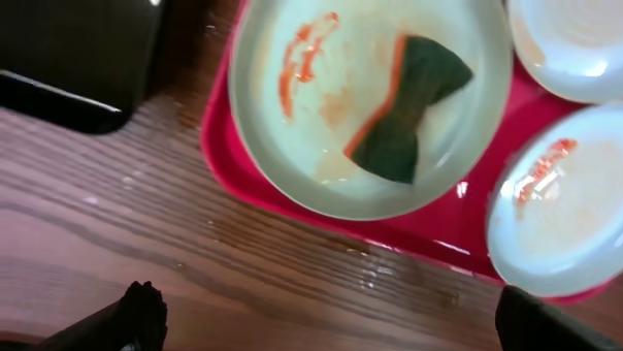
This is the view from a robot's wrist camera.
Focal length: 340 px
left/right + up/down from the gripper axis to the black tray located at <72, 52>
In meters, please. left 0.153 meters, up 0.057 meters
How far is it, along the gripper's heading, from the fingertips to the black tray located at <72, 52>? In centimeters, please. 14.1 centimeters
